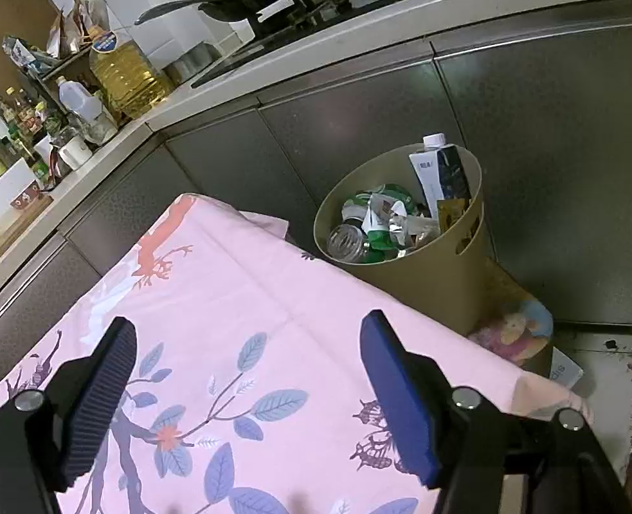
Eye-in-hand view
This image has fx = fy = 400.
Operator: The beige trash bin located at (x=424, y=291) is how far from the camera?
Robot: about 41.2 cm
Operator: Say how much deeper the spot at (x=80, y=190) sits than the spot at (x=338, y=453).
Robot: about 55.9 cm
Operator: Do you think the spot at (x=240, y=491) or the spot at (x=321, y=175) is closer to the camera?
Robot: the spot at (x=240, y=491)
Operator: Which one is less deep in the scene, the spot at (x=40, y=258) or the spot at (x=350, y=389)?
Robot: the spot at (x=350, y=389)
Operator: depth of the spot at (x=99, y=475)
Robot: about 30.2 cm
